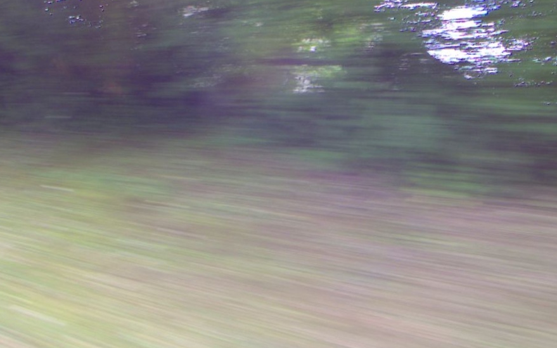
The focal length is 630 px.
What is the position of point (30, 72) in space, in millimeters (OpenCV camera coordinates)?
(-4292, -1691, 10990)

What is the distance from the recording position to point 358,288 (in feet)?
14.8

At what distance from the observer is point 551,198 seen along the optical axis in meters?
5.22

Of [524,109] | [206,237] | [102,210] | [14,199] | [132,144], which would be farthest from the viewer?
[132,144]

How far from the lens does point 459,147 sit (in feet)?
18.3

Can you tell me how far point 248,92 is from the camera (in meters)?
9.38

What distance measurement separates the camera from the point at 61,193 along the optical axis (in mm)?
7207

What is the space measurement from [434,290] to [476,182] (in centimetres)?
146

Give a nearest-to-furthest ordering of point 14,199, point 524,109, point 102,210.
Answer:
point 524,109
point 102,210
point 14,199

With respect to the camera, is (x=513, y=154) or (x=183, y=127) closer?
(x=513, y=154)

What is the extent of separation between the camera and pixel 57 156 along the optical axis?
859cm

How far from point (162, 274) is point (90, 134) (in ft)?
15.7

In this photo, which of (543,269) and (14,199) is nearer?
(543,269)

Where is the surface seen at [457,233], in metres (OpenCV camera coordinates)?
(1.46, 0.47, 5.05)

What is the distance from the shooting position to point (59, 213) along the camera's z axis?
6655 millimetres

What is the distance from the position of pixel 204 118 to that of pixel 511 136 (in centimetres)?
477

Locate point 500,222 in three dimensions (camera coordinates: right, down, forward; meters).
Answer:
(1.81, 0.38, 5.03)

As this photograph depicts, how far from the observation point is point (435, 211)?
5.38m

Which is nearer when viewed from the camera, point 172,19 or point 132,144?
point 172,19

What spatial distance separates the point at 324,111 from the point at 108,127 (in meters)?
3.49

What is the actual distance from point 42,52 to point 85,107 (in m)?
1.41

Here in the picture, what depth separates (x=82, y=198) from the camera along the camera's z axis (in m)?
6.91

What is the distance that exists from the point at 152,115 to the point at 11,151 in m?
2.07
